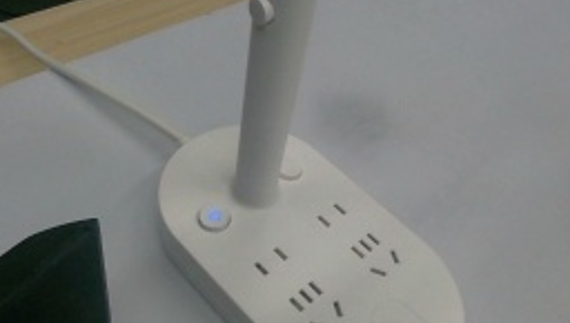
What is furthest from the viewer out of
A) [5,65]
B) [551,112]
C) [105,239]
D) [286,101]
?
[551,112]

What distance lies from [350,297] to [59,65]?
0.824ft

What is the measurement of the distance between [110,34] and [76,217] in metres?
0.20

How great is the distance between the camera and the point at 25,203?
0.27 meters

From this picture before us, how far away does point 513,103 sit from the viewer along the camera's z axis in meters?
0.40

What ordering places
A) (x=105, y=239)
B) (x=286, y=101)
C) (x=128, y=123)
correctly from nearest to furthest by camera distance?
1. (x=286, y=101)
2. (x=105, y=239)
3. (x=128, y=123)

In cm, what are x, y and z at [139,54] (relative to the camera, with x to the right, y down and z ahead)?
(-10.7, -7.8, 36.4)

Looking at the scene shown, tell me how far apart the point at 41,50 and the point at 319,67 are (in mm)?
202

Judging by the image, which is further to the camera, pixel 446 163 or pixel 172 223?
pixel 446 163

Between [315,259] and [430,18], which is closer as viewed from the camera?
[315,259]

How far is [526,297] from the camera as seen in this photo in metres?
0.27

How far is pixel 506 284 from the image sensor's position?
0.28 metres

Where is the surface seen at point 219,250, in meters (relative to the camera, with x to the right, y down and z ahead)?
(-0.031, 0.043, 0.231)

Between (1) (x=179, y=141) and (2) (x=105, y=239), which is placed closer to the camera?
(2) (x=105, y=239)

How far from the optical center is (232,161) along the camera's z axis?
26.8 centimetres

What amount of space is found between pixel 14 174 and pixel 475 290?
0.27 m

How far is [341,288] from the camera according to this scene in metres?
0.23

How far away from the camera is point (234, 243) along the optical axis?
23.4 centimetres

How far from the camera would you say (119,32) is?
0.41 m

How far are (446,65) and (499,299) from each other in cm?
21.7

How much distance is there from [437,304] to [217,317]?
0.358 feet

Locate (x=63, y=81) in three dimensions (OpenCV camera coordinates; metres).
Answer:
(-0.149, -0.053, 0.334)

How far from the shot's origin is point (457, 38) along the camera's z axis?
0.45 m
